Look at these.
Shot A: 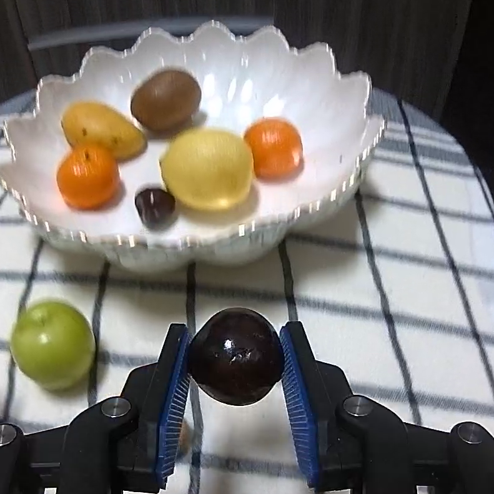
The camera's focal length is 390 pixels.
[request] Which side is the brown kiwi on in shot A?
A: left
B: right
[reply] A
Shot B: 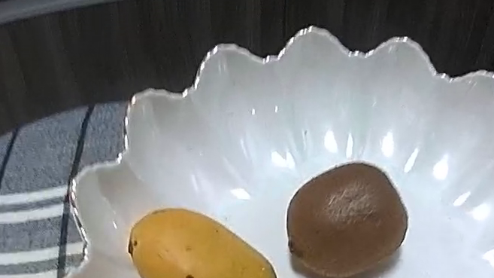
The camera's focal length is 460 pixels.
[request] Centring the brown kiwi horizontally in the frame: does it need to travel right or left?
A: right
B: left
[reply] B
